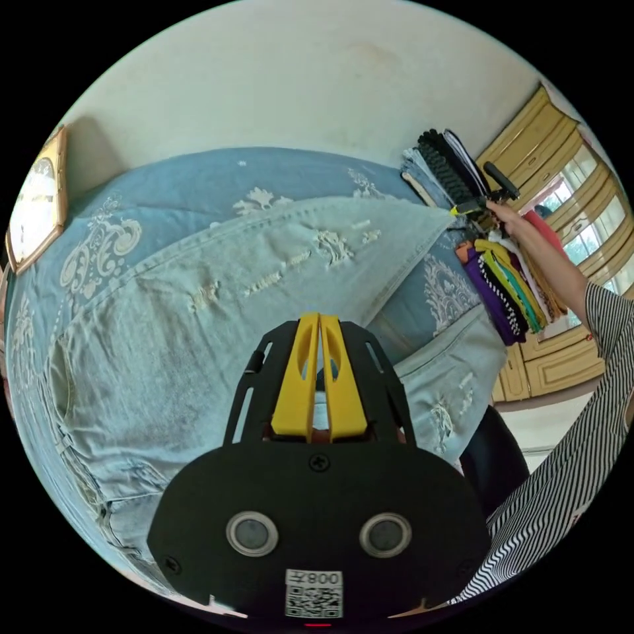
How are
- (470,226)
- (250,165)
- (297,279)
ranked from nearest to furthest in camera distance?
(297,279) < (250,165) < (470,226)

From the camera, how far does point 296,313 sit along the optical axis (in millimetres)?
333

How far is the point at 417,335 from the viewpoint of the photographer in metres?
0.408

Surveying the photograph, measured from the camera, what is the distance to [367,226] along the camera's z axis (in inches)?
19.57

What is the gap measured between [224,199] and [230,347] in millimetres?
365

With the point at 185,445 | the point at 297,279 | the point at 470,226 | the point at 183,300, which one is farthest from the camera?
the point at 470,226

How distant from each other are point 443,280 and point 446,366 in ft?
1.022

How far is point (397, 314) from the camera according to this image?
40.9cm

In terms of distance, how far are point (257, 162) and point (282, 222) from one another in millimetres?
314

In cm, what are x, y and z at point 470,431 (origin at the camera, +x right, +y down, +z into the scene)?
(40.8, 29.3, 35.0)

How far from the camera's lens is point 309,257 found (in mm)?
386

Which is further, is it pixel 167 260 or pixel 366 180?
pixel 366 180

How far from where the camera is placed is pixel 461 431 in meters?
0.338

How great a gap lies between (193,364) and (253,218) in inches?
13.00

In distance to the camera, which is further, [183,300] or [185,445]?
[183,300]

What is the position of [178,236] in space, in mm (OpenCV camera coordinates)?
(-298, -182, 299)

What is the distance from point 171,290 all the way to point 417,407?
20.48 inches

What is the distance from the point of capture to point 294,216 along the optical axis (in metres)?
0.414

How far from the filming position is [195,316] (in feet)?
0.889

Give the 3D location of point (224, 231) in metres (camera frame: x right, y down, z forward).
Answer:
(-0.203, -0.195, 0.338)

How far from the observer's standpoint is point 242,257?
33.4 centimetres

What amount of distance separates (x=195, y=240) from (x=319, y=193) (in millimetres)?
380

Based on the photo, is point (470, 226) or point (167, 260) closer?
point (167, 260)
